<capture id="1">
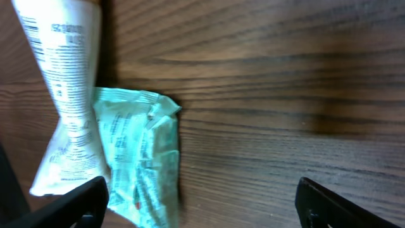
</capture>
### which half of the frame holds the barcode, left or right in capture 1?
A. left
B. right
A

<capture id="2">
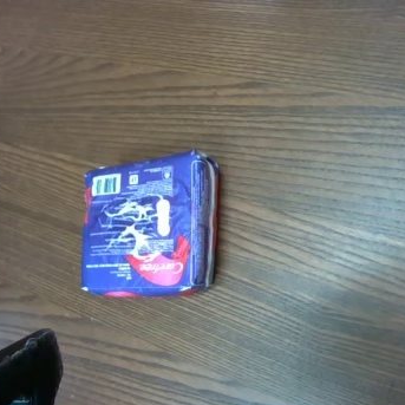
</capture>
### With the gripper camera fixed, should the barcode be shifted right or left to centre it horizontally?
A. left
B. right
B

